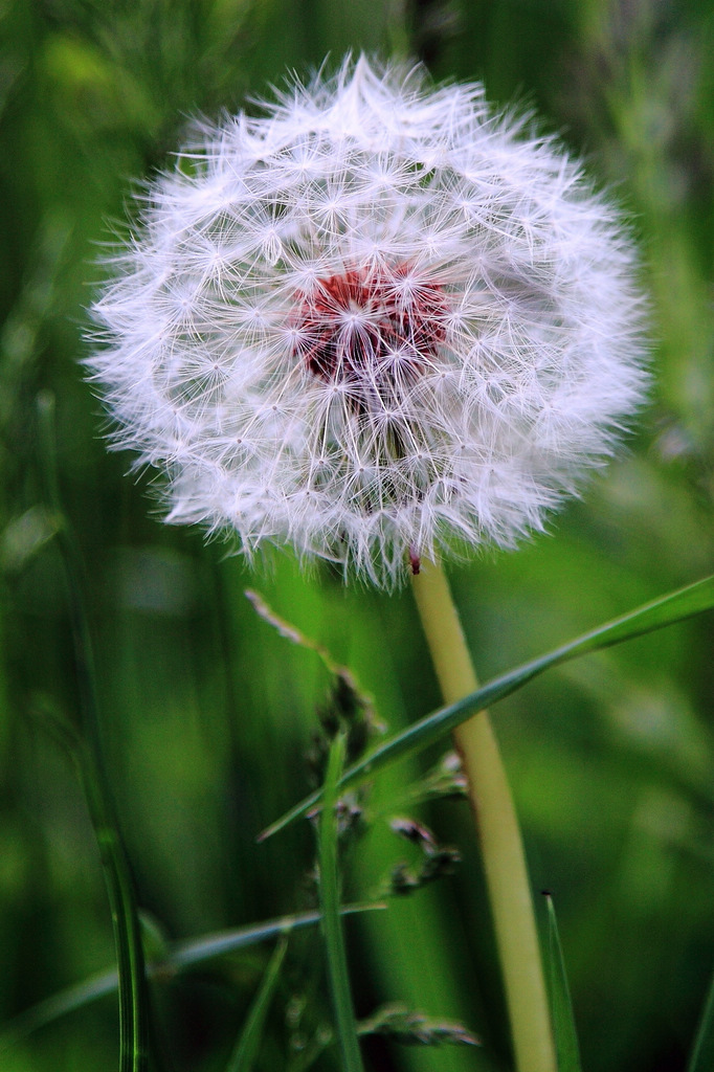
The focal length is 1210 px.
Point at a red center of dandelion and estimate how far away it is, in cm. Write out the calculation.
Pixel: (371, 325)
Endpoints: (299, 339), (447, 310)
Apparent size = sqrt((447 - 299)^2 + (339 - 310)^2) = 151 px
Physical size ≈ 1.2 cm
Depth = focal length * physical size / apparent size = 1210 * 1.2 / 151 = 9.6 cm
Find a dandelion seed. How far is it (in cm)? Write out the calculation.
Pixel: (374, 324)
Endpoints: (87, 362), (640, 298)
Apparent size = sqrt((640 - 87)^2 + (362 - 298)^2) = 557 px
Physical size ≈ 4.5 cm
Depth = focal length * physical size / apparent size = 1210 * 4.5 / 557 = 9.8 cm
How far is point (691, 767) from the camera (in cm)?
11.8
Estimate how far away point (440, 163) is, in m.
0.098
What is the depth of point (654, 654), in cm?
12.7
